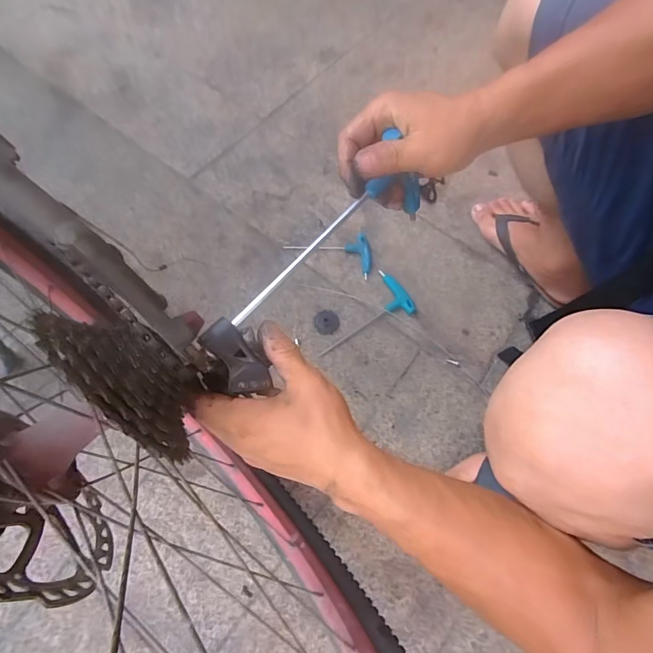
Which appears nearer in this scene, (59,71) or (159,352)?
(159,352)

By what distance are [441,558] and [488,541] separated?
3.2 cm

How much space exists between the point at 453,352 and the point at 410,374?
7.6 centimetres

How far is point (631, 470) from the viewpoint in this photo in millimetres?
200

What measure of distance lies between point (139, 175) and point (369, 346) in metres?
0.50

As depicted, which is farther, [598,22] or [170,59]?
[170,59]

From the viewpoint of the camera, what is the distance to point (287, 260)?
678 millimetres

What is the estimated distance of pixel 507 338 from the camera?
64.0cm

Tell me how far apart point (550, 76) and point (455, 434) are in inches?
17.16

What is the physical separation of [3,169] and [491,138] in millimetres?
308

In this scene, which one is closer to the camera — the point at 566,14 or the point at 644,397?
the point at 644,397

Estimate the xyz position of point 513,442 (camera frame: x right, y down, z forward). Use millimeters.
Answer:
(106, 65, 237)

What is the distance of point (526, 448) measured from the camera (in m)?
0.23

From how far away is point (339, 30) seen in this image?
0.91 metres

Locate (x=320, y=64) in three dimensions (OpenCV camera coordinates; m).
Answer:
(-0.012, -0.544, 0.864)

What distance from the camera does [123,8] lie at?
916 mm

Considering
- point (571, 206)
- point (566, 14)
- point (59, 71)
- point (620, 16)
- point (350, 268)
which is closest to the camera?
point (620, 16)

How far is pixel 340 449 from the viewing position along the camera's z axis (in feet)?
0.93

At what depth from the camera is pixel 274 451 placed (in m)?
0.28

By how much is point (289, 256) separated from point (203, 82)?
1.438ft

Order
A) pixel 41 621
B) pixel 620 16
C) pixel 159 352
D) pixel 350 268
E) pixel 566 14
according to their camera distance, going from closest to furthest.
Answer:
pixel 159 352, pixel 620 16, pixel 566 14, pixel 41 621, pixel 350 268

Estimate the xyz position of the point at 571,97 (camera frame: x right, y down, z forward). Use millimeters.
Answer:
(175, -163, 297)

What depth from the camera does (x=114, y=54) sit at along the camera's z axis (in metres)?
0.85
